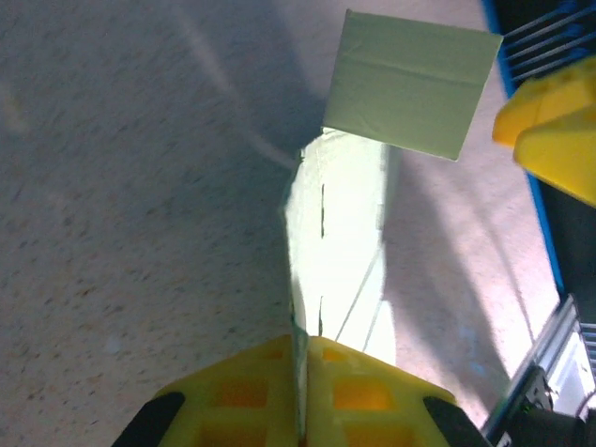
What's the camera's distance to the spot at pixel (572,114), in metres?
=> 0.151 metres
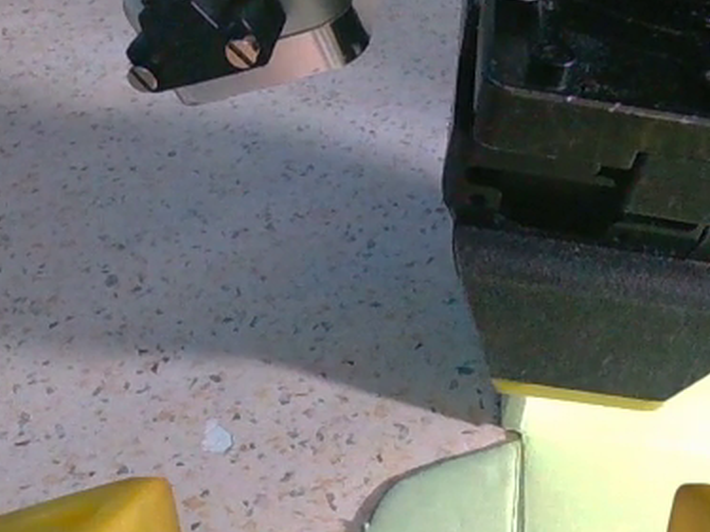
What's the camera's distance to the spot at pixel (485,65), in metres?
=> 0.095 metres
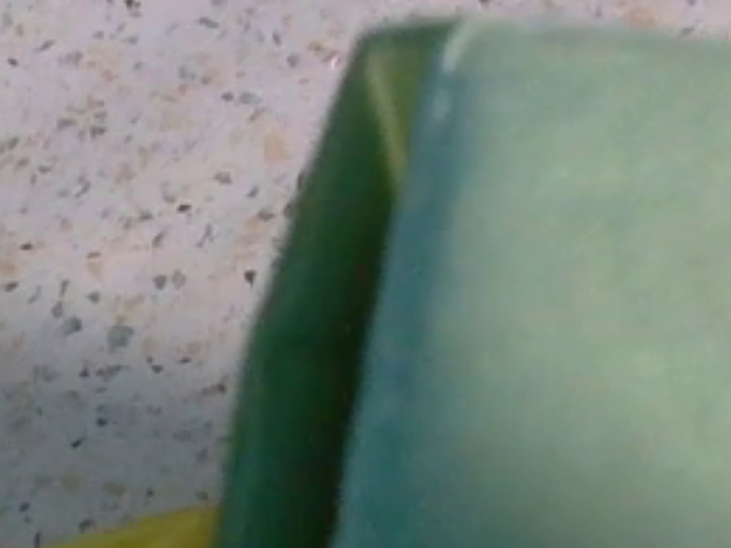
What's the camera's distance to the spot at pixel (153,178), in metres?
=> 0.163 metres
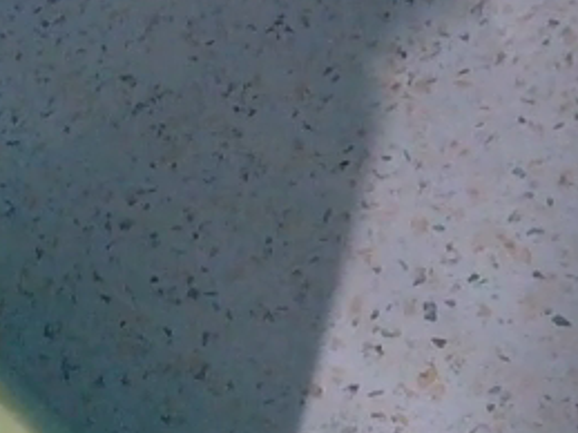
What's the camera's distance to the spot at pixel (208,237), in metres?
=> 0.227 metres
